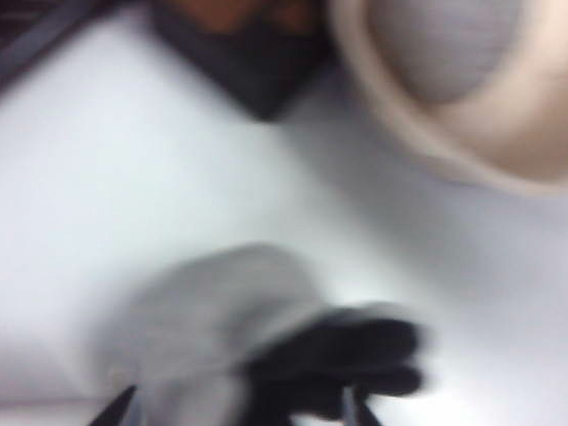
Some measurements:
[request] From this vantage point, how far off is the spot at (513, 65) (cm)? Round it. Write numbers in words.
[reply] Twenty-two centimetres
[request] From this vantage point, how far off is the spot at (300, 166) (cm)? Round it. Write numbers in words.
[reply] Nineteen centimetres
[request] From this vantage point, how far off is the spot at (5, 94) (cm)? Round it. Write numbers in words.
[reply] Eighteen centimetres
